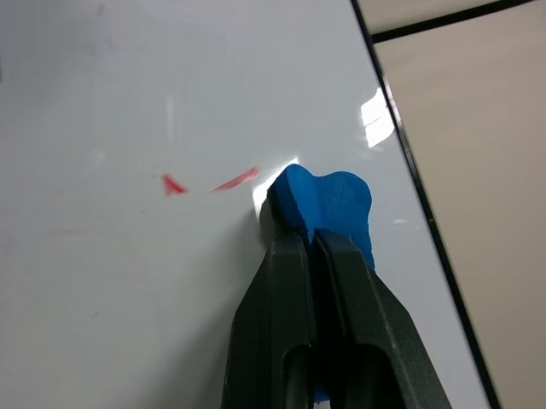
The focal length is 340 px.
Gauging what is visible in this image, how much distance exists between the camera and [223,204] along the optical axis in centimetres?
11.3

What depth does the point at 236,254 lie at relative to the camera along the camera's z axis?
107mm

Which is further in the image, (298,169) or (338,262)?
(298,169)

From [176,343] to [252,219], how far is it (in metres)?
0.044

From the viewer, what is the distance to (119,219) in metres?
0.104

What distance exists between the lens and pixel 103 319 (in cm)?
9.2

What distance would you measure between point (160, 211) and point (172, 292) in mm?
26

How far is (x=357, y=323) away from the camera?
6.1 cm

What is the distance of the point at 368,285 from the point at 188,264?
0.183 ft

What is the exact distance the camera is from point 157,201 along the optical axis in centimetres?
10.8

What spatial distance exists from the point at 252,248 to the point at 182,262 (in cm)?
2.2

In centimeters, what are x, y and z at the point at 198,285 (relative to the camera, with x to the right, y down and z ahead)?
(-2.1, 2.4, 10.0)

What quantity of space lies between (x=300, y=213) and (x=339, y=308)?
4.0cm

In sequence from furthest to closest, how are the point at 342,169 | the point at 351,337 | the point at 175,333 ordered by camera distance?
the point at 342,169 > the point at 175,333 > the point at 351,337

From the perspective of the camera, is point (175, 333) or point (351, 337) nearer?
point (351, 337)

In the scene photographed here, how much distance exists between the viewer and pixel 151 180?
11.1 centimetres

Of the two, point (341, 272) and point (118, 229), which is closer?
point (341, 272)

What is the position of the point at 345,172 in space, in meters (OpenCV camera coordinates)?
(0.028, -0.011, 0.121)

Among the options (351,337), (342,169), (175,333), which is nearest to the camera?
(351,337)

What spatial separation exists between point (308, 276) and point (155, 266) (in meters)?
0.052

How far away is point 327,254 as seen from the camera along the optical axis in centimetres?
7.4

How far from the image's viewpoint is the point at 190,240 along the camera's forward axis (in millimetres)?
105

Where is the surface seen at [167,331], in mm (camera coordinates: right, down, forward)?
(-28, 35, 93)
